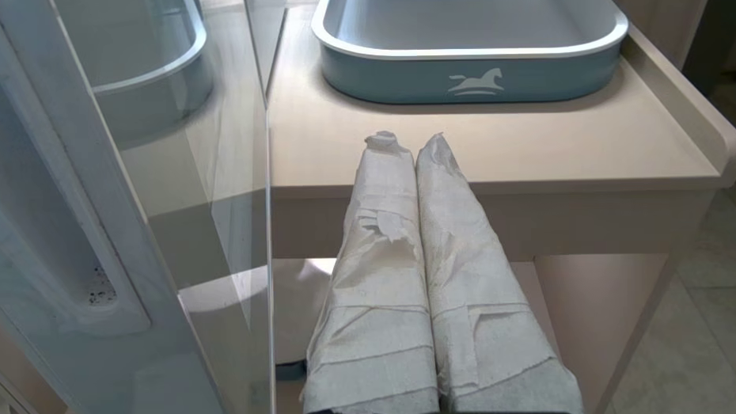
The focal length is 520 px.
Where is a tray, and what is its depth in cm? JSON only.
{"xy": [449, 28], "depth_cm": 70.2}
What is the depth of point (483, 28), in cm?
69.6
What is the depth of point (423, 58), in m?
0.51
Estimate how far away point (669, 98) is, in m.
0.51
